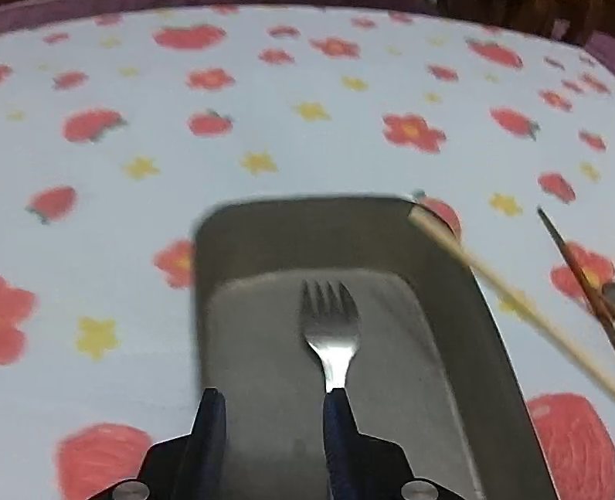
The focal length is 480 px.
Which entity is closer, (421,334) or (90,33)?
(421,334)

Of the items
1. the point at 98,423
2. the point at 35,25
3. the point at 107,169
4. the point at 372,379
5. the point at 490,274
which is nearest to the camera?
the point at 98,423

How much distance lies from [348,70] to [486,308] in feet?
1.07

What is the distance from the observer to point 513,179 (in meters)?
0.35

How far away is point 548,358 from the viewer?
0.24 meters

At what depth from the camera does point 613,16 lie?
3.941ft

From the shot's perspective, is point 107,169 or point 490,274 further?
point 107,169

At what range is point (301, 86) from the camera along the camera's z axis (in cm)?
41.0

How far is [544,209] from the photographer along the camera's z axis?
1.089ft

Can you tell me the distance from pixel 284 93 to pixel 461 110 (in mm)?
165

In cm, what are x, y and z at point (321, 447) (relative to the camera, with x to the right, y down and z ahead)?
(0.7, 8.5, 19.3)

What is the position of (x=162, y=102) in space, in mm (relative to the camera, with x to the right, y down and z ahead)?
(-120, -126, 375)

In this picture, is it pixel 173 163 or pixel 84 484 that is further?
pixel 173 163

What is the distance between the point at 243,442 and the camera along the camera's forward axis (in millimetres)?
191

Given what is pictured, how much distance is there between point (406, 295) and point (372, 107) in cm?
20.5

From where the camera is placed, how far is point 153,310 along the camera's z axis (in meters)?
0.24

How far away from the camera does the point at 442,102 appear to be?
1.390 ft

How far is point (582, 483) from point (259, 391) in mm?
172

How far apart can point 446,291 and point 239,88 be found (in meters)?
0.27

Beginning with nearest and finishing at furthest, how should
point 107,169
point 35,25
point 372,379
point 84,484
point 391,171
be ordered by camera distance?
point 84,484
point 372,379
point 107,169
point 391,171
point 35,25

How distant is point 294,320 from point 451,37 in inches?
19.44

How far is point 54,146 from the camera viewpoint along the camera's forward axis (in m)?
0.33

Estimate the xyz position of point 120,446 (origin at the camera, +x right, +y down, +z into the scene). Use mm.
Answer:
(-81, 85, 184)
